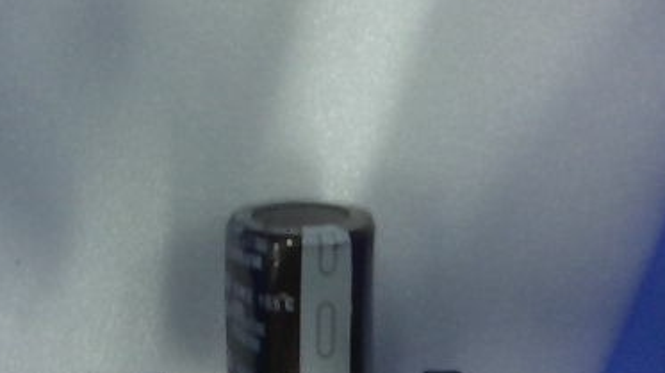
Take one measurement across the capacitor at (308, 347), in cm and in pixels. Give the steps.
Real size ≈ 3.2 cm
Edges: (226, 347), (369, 348)
Apparent size = sqrt((369 - 226)^2 + (348 - 347)^2) = 143 px
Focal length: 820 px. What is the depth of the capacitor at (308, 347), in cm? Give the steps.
Distance = focal length * real size / apparent size = 820 * 3.2 / 143 = 18.3 cm
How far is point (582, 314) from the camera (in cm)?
21.8
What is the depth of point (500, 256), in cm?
21.4
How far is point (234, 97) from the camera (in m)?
0.203
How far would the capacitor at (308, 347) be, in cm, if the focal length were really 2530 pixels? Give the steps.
Distance = focal length * real size / apparent size = 2530 * 3.2 / 143 = 56.6 cm
